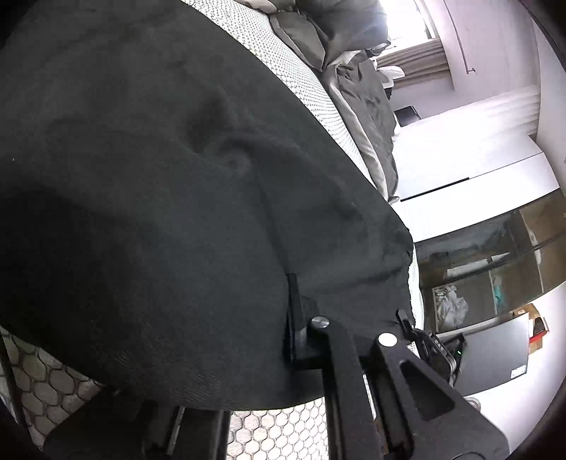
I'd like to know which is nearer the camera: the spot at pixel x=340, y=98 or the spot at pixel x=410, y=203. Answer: The spot at pixel x=340, y=98.
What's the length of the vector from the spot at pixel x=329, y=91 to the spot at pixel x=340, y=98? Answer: 3.7cm.
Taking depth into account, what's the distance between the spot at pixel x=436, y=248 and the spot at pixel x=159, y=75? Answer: 270.6cm.
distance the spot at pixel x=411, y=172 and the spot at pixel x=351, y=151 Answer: 208.7cm.
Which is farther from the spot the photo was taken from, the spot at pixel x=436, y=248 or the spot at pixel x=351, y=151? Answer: The spot at pixel x=436, y=248.
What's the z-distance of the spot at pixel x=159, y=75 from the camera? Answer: 10.8cm.
